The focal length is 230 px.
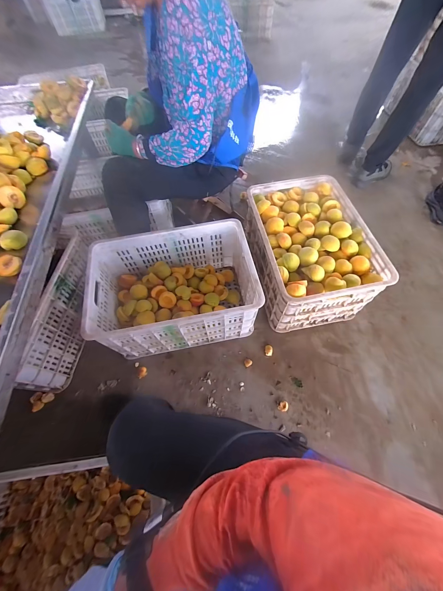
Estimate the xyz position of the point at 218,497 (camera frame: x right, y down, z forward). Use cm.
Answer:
(-0.3, 21.9, 24.9)

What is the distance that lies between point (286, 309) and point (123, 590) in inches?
25.12

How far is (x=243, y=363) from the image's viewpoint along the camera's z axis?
2.773 ft

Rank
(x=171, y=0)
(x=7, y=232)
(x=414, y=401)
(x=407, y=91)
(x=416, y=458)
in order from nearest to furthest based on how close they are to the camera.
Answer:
(x=171, y=0) < (x=7, y=232) < (x=416, y=458) < (x=414, y=401) < (x=407, y=91)

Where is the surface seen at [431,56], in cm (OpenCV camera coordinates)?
(91.4, -104.2, 100.5)

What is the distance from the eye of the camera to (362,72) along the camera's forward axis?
1770 millimetres

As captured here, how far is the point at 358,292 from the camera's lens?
2.258 feet

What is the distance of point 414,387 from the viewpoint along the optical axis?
805mm

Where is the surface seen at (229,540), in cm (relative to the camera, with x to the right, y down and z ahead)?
(0.7, 23.5, 22.2)

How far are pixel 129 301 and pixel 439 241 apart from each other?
144.9 centimetres

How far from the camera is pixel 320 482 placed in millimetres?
204

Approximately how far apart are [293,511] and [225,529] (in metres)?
0.083

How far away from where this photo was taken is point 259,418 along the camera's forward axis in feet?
2.486

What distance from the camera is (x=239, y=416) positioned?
2.506ft

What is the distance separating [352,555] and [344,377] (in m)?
0.808

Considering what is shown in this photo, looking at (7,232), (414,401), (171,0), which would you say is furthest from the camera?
(414,401)

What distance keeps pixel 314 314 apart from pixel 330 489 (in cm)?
66.0

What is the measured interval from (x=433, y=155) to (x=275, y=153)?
951mm

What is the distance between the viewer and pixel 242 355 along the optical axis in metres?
0.857

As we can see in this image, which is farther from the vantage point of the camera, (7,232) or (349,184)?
(349,184)

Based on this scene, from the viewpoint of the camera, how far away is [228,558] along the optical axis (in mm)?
218

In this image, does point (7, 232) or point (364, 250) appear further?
point (364, 250)

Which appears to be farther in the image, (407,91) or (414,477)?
(407,91)
